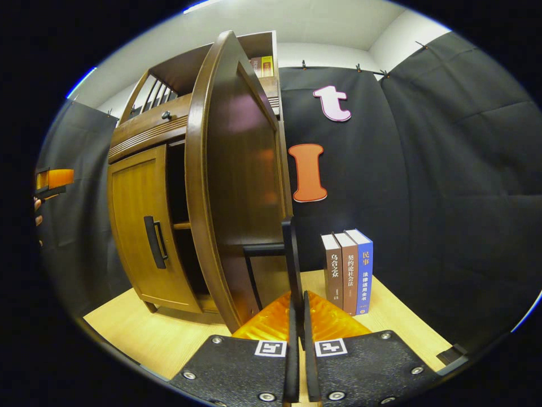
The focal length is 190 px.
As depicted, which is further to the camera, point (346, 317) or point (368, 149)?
point (368, 149)

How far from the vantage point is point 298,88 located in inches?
32.99

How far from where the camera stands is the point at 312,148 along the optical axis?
2.728ft

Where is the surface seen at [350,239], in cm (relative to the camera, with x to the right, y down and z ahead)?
(20.0, 10.6, 41.9)

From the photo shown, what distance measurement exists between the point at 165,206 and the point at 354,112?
0.978m

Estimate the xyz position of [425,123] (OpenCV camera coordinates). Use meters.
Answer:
(0.705, -0.444, 0.532)

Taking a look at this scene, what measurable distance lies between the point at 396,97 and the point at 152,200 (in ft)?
4.096

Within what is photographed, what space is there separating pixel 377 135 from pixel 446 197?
50.2 centimetres

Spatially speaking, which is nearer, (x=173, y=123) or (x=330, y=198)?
(x=173, y=123)

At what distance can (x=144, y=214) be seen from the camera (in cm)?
38.1

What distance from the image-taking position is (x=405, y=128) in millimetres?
677

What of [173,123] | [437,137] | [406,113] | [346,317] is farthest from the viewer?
[406,113]

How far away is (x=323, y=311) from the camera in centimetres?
9.3

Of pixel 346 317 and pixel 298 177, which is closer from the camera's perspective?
pixel 346 317

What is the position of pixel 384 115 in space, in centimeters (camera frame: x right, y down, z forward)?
(60.9, -57.4, 74.8)

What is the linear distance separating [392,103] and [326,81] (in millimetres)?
424

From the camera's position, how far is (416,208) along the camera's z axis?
67.2 cm

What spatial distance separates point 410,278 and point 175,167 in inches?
45.26

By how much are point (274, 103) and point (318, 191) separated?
1.916ft

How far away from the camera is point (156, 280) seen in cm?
39.2

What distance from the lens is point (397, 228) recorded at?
29.17 inches

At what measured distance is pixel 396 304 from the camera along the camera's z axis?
0.353m

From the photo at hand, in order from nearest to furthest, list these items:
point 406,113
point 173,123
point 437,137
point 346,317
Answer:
point 346,317 < point 173,123 < point 437,137 < point 406,113
